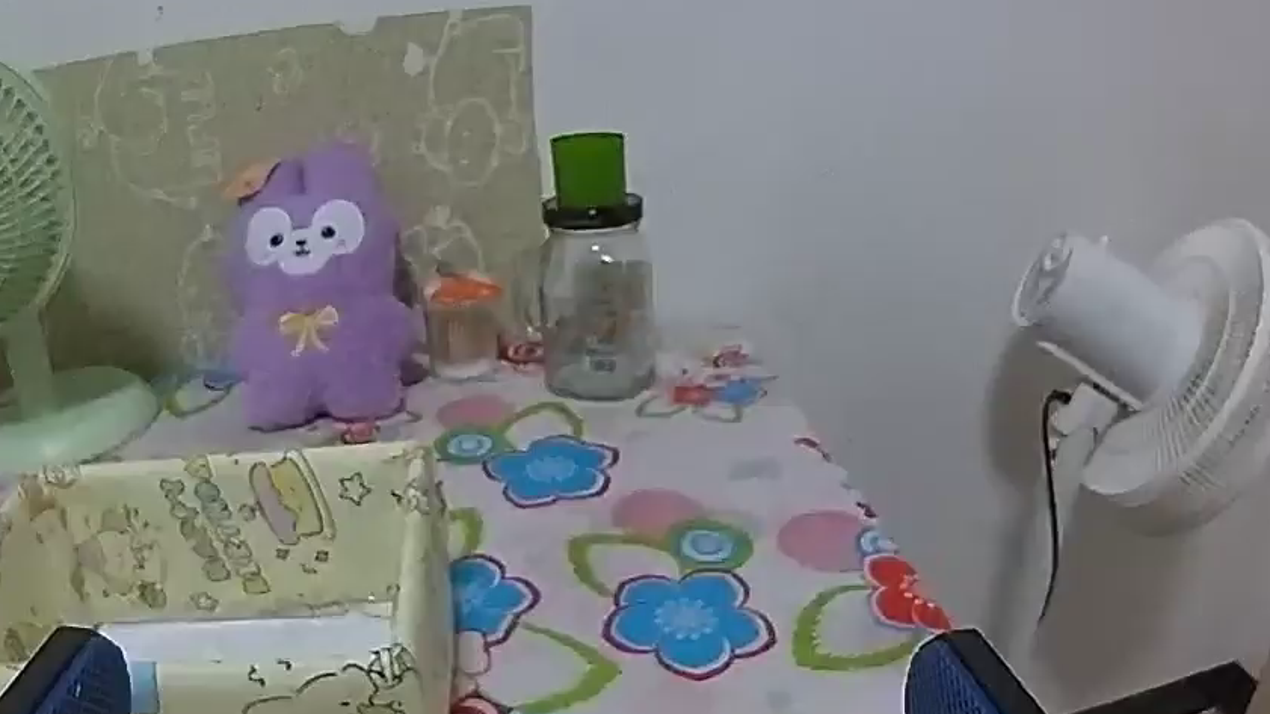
(1) If a person looks straight into the lens, is the purple plush toy seen at (x=328, y=334) on their right side relative to the white floor fan seen at (x=1192, y=353)?
Solution: Yes.
(2) If arms enter from the left and right edges of the photo and the nearer arm always does the grasp, should the right arm take the purple plush toy seen at (x=328, y=334)?
Solution: No.
(3) If this photo were flipped horizontally, which side would the white floor fan seen at (x=1192, y=353) be on, left or right?
Solution: Left.
